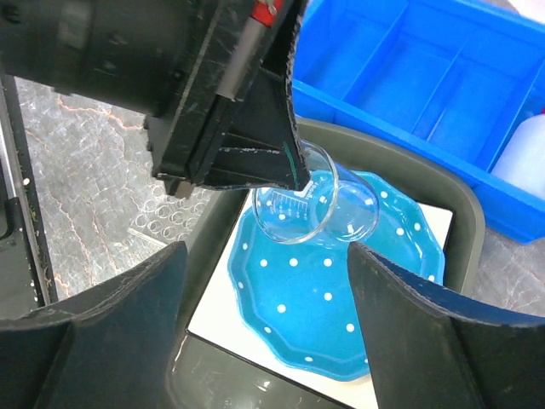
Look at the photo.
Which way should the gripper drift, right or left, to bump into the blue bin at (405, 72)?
right

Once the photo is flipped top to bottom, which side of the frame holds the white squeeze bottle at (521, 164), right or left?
right

